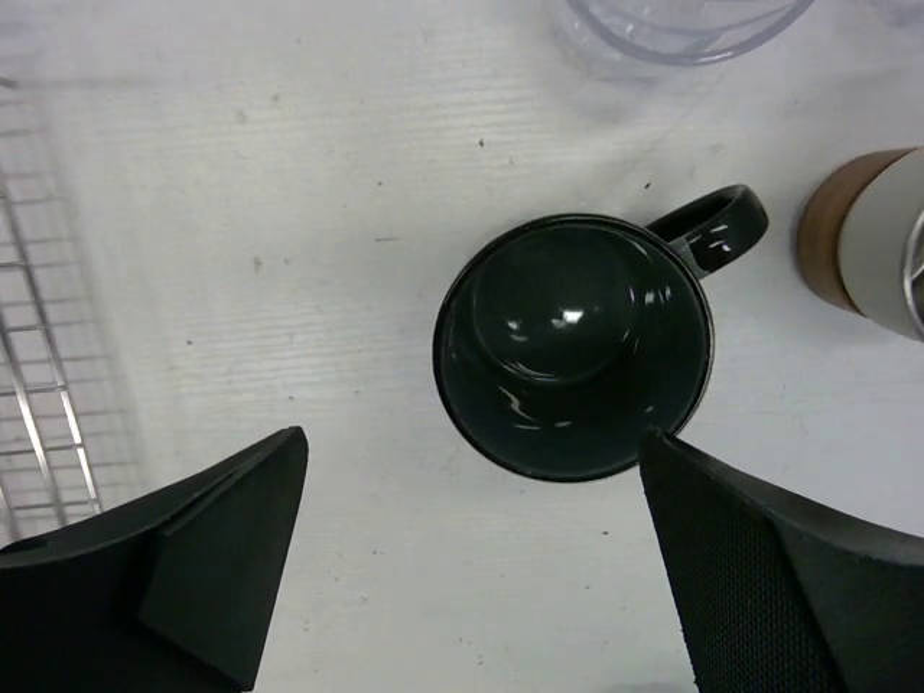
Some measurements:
1. Ignoring left-right and up-down, how far ahead of the fingers along the gripper's axis is the dark mug in metres? Format: JSON
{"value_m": 0.089}
2. Is the dark mug located at the right of the gripper, in this picture? Format: JSON
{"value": true}
